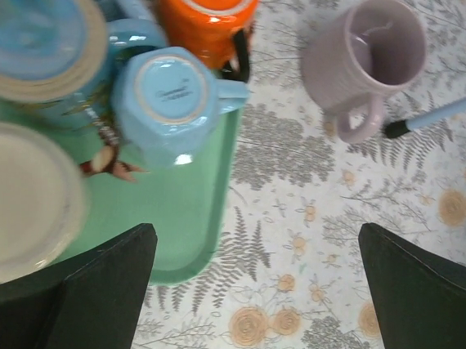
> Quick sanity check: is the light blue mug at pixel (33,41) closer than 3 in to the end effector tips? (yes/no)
no
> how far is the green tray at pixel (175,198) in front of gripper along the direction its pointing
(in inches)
4.7
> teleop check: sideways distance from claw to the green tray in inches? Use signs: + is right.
-3.3
